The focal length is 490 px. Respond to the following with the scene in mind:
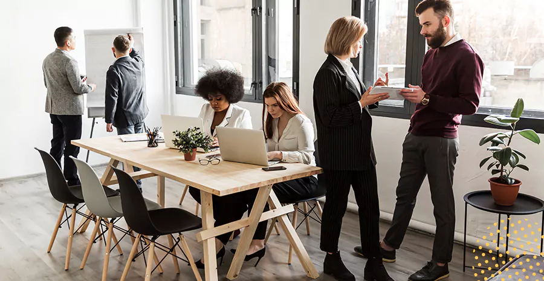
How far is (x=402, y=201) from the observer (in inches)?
129

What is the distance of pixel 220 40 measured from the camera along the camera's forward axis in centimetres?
598

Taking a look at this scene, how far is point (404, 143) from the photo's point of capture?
3.23 m

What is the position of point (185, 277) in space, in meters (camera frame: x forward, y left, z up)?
(3.10, 0.54, -0.86)

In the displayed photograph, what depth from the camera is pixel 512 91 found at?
3.41 m

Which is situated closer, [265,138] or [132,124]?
[265,138]

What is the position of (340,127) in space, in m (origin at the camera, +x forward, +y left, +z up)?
(2.85, -0.39, 0.08)

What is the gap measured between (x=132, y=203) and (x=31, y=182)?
3.54 metres

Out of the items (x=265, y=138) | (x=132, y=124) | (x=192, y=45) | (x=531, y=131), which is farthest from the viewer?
(x=192, y=45)

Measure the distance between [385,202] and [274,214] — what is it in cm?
156

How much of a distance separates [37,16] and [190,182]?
408 centimetres

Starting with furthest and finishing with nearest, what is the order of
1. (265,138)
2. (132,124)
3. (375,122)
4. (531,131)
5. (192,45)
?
(192,45), (132,124), (375,122), (265,138), (531,131)

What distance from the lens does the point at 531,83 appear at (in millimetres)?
3309

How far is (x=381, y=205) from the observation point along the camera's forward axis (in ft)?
13.9

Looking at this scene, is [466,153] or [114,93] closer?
[466,153]

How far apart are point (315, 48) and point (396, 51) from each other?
0.83 metres

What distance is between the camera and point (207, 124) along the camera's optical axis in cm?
396

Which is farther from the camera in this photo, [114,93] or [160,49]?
[160,49]

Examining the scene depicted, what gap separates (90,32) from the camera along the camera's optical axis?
5605 mm

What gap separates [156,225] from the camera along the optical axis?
2.78 meters

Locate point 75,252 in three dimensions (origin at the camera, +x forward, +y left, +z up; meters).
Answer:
(3.51, 1.40, -0.80)

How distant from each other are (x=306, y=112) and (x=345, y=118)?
203cm

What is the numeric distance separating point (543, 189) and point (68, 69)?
433 cm
